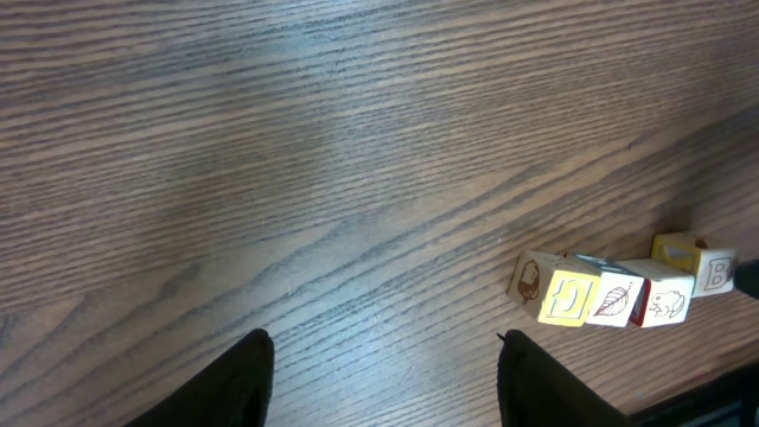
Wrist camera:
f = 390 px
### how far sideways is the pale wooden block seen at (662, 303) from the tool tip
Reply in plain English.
Lining my fingers up with the pale wooden block seen at (662, 303) takes a sideways move of 15.9 cm right.

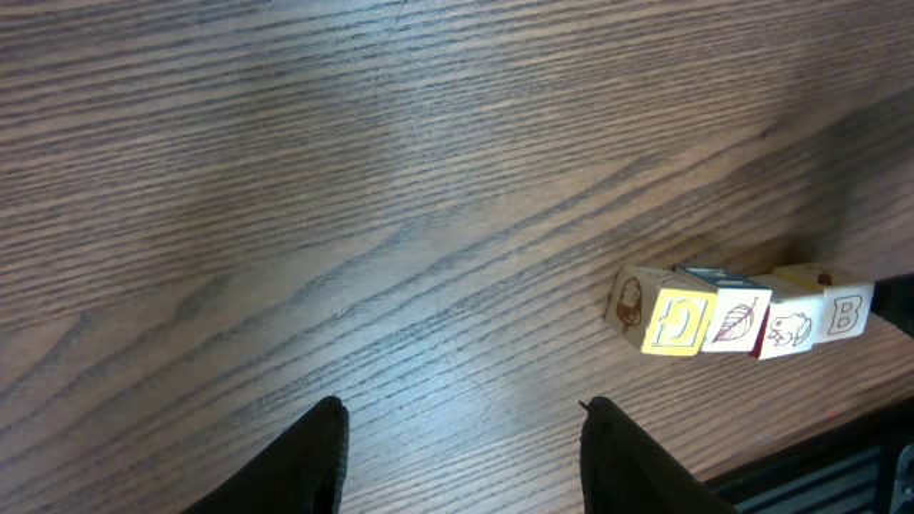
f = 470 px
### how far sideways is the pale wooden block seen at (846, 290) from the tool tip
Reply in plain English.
Lining my fingers up with the pale wooden block seen at (846, 290) takes a sideways move of 18.1 cm right.

